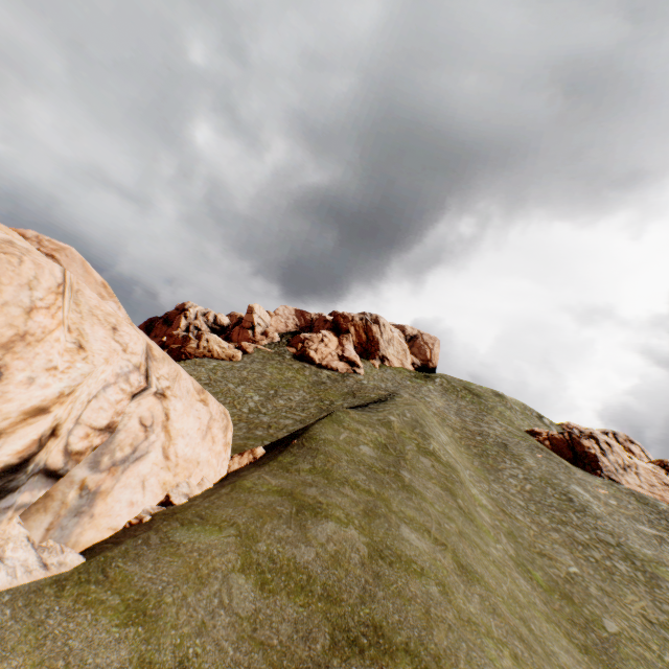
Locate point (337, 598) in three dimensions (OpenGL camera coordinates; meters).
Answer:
(0.07, -7.47, -9.47)

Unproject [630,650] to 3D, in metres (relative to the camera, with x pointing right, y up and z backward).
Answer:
(12.98, -13.85, -14.65)

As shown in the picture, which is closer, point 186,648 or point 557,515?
point 186,648

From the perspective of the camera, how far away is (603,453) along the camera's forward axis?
144ft

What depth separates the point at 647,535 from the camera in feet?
91.5

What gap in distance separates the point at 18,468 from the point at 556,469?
4395cm

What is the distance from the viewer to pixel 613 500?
33844mm

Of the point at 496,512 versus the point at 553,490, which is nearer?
the point at 496,512

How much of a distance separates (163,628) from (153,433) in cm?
693

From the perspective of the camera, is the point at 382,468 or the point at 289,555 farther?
the point at 382,468

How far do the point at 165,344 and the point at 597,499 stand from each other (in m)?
60.9

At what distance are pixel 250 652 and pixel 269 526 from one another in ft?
12.5

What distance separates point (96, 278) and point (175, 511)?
30.8ft

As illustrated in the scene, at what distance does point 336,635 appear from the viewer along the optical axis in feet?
27.8

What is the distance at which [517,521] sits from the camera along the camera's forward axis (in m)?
23.1

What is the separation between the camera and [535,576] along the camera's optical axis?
17438 millimetres

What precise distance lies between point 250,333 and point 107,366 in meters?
56.0

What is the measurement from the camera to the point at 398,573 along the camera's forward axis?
10969mm

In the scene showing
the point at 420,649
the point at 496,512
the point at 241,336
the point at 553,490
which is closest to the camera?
the point at 420,649

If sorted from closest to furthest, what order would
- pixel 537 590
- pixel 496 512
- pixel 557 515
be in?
1. pixel 537 590
2. pixel 496 512
3. pixel 557 515

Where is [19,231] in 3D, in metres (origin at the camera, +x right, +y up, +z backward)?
(-11.38, 3.72, -12.08)

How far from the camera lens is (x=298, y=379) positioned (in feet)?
161

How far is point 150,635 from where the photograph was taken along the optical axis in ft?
23.9
